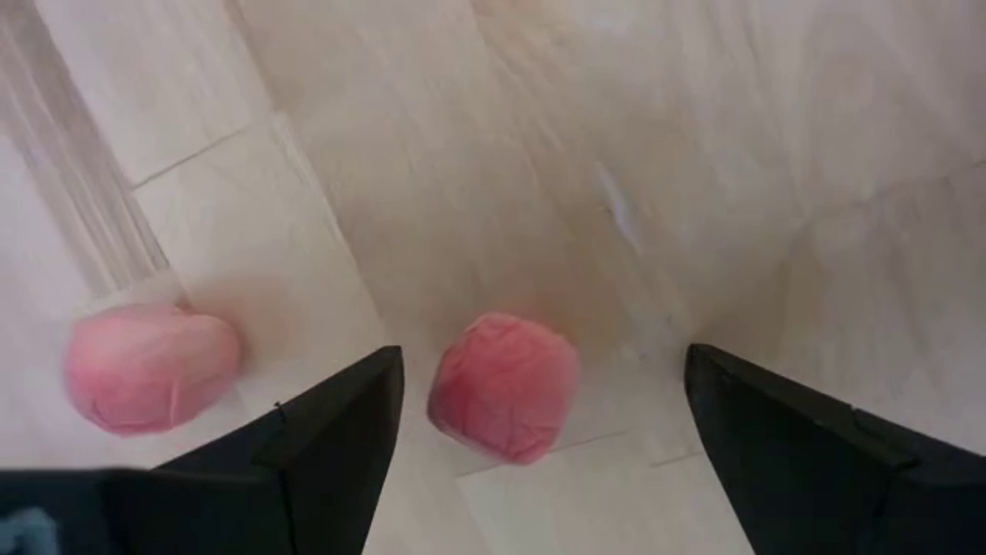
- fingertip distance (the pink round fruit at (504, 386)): 13 millimeters.
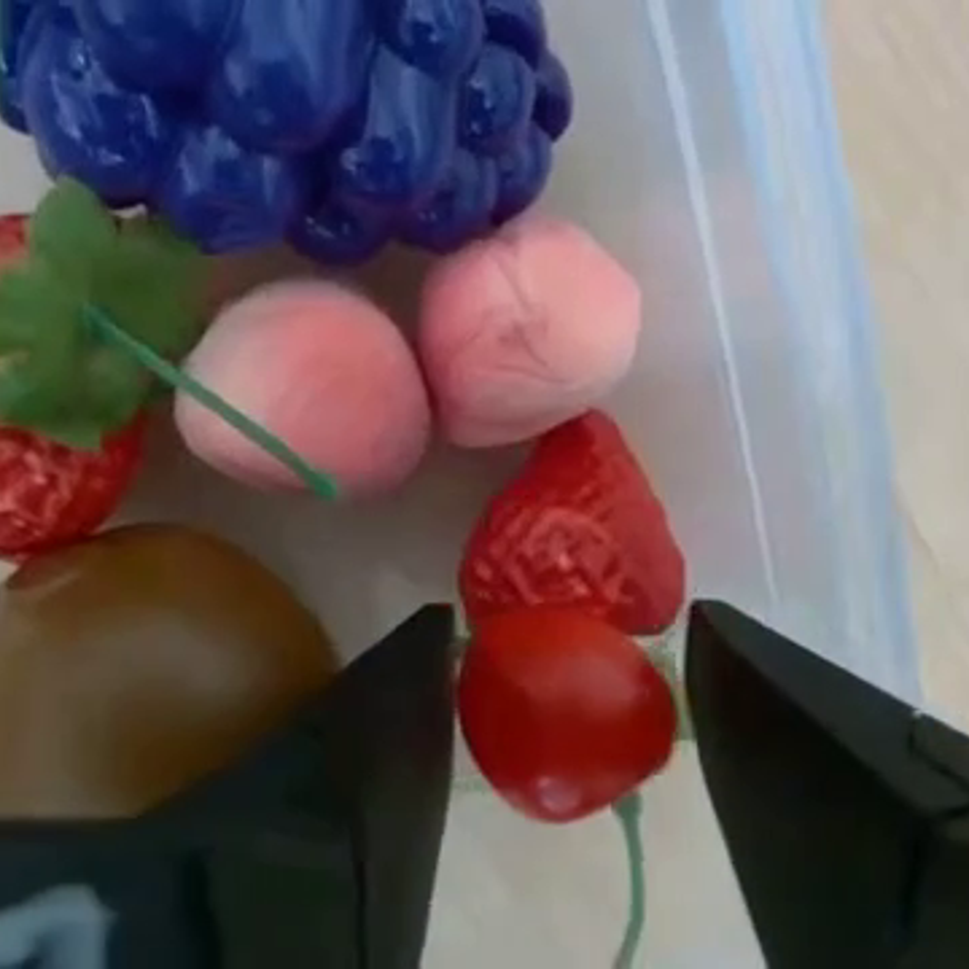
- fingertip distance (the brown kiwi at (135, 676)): 51 millimeters.
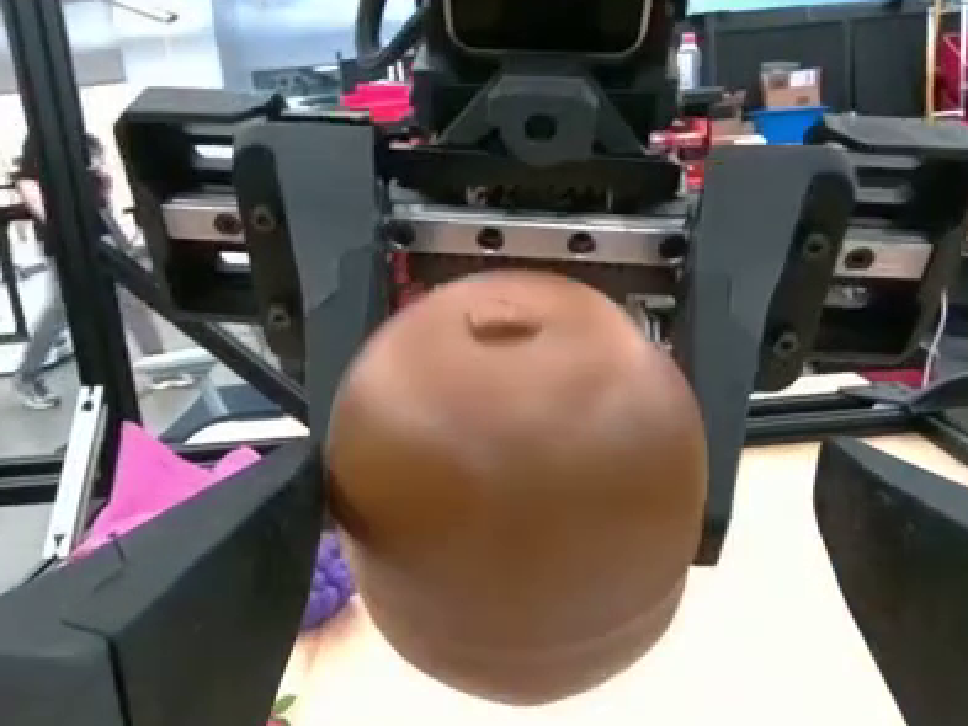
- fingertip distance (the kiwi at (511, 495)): 20 millimeters.
